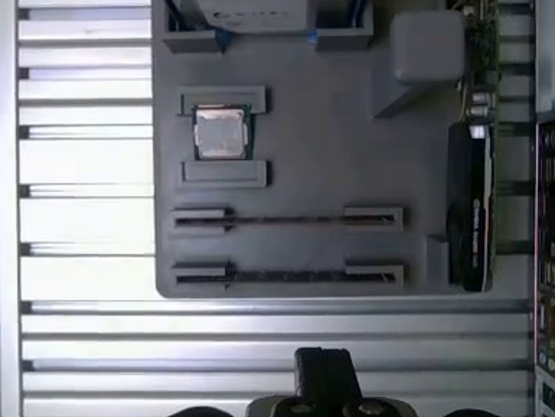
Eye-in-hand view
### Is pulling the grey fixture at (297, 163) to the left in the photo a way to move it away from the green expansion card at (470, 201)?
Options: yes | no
yes

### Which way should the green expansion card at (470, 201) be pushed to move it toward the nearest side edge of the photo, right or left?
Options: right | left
right

